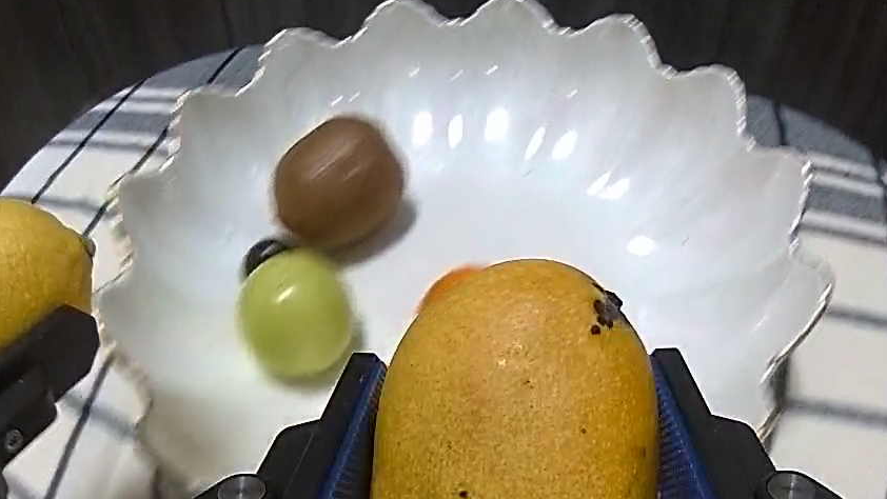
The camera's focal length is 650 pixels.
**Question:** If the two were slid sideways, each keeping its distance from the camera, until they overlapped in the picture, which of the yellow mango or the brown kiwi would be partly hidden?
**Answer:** the brown kiwi

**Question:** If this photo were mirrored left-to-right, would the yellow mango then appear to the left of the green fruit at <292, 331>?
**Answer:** yes

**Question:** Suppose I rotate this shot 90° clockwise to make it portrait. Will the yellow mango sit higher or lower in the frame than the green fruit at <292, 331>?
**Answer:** lower

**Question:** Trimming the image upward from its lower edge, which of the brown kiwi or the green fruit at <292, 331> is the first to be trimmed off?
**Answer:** the green fruit

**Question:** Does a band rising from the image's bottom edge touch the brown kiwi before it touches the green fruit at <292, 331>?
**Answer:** no

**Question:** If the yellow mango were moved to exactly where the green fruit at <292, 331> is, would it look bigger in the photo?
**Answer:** no

